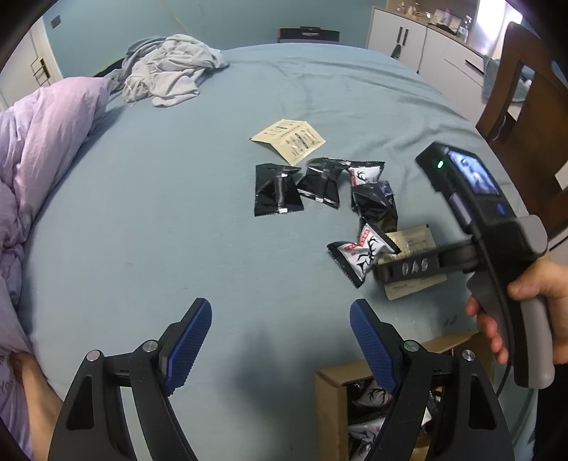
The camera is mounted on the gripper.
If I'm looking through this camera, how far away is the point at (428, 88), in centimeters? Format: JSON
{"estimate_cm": 44.3}
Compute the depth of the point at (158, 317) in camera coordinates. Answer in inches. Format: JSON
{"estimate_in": 7.8}
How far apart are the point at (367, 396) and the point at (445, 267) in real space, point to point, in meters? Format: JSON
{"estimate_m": 0.123}
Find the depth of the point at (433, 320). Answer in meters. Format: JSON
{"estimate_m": 0.198}
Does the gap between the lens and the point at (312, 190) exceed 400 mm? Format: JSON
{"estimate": false}
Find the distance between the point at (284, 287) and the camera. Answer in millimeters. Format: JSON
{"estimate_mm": 216}
